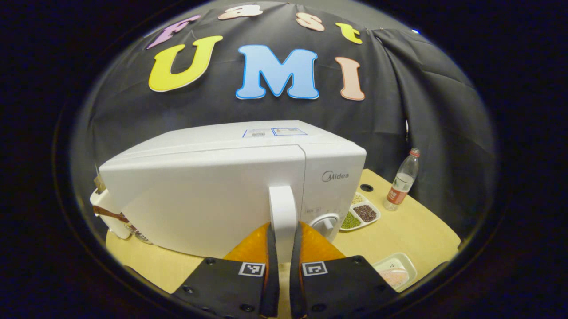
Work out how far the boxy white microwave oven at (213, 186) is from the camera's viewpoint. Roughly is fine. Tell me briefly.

The depth is 121 mm.

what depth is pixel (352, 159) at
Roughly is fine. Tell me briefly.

I'd estimate 136 mm.

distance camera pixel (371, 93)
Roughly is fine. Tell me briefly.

587 mm from the camera.

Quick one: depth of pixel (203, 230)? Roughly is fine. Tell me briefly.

It's 144 mm away.

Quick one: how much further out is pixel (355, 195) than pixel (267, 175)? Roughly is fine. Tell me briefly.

Close to 308 mm.

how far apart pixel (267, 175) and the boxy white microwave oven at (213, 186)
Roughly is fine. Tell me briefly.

53 mm

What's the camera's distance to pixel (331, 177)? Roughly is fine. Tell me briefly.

Pixel (331, 177) sits about 139 mm away.

